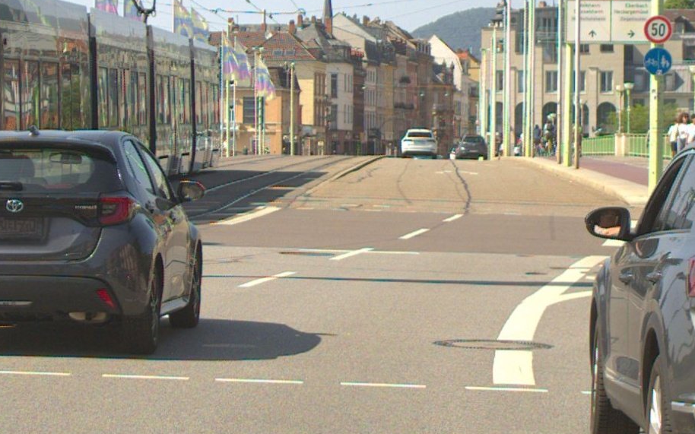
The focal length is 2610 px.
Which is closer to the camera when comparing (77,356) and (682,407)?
(682,407)

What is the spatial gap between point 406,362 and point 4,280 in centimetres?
285

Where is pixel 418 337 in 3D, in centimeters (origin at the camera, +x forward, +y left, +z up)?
(1928, -52, -89)

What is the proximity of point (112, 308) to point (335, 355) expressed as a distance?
2234mm

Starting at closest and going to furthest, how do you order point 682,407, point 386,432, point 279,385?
point 682,407 → point 386,432 → point 279,385

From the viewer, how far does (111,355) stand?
1711 cm

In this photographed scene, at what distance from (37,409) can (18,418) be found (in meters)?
0.40

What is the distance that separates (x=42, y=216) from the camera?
16176 mm

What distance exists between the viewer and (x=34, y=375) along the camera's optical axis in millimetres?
15558

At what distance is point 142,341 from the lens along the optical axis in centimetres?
1639

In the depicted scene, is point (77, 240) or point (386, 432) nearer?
point (386, 432)

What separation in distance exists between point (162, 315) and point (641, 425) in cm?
461

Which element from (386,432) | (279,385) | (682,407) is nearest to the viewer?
(682,407)

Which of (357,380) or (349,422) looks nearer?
(349,422)

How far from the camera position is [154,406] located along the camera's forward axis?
46.1 feet

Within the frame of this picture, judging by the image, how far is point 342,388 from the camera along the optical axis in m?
15.4

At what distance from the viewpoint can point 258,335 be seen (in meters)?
19.4

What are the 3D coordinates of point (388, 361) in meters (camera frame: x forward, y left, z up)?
(17.32, -0.27, -0.95)

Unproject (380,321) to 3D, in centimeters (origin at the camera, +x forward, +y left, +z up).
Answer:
(2084, -26, -82)

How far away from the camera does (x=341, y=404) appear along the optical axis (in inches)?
574

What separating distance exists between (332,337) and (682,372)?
8.87m

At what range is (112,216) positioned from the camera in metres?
16.2

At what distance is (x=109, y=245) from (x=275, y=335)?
132 inches
